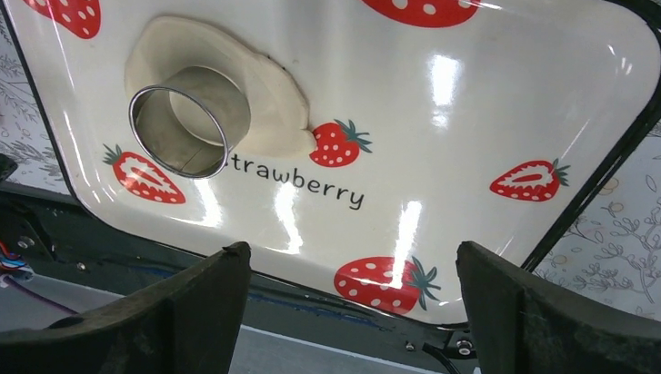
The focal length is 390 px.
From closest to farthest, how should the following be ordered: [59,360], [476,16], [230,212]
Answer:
1. [59,360]
2. [476,16]
3. [230,212]

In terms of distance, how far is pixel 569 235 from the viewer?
0.251 meters

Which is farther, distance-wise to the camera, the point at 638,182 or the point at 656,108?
the point at 638,182

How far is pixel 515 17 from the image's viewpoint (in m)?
0.182

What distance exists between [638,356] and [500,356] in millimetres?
55

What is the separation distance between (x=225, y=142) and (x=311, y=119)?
54mm

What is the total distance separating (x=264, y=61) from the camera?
0.227 meters

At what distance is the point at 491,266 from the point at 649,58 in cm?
15.1

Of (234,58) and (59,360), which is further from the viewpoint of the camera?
(234,58)

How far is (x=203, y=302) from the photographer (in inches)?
4.06

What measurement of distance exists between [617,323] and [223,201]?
283 mm

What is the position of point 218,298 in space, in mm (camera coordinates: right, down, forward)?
(-32, 32, 115)

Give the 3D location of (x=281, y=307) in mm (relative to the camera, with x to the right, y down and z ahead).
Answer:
(-48, 118, 384)

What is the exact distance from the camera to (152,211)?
0.348m

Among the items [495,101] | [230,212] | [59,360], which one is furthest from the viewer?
[230,212]

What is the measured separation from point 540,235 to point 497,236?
1.08 inches

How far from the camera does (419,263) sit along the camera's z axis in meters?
0.301

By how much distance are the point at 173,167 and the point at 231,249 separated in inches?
5.51

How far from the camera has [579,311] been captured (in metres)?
0.075

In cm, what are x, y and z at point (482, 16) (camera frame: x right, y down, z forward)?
(7.3, -8.2, 18.6)

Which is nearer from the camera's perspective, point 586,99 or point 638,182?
point 586,99

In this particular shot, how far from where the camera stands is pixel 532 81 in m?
0.197

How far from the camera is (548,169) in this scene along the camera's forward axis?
0.224 meters
